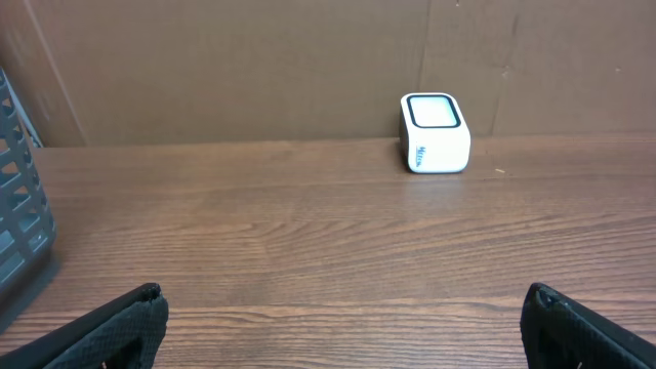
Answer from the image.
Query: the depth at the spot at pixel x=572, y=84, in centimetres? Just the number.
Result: 58.2
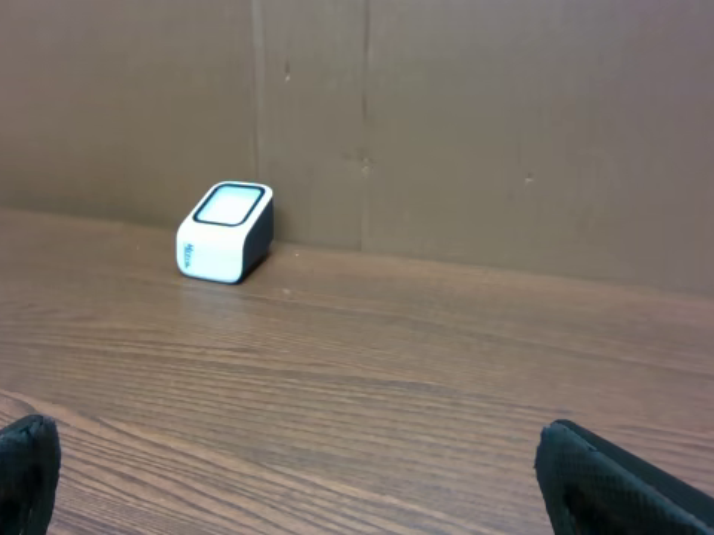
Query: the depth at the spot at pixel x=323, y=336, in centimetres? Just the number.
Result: 46.6
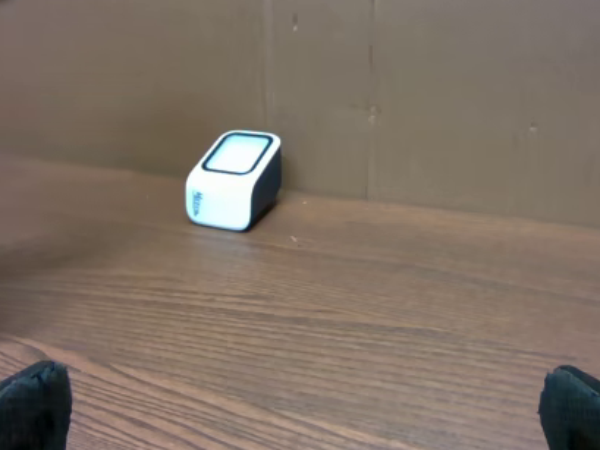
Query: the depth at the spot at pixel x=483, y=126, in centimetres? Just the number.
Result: 56.1
